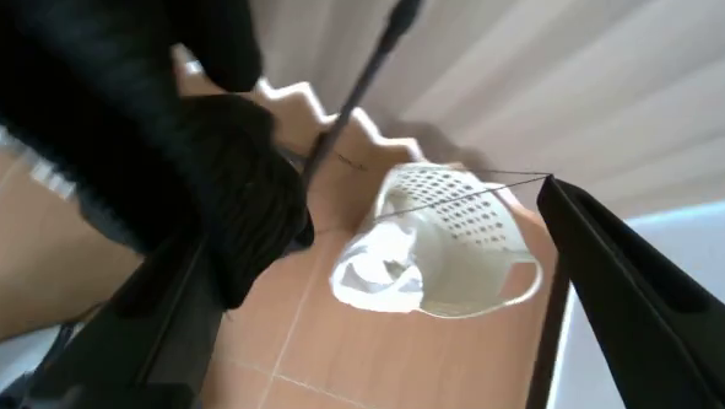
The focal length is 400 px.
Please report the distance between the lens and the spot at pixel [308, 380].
45.1 inches
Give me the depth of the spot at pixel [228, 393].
42.3 inches
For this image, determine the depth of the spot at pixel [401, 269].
38.1 inches
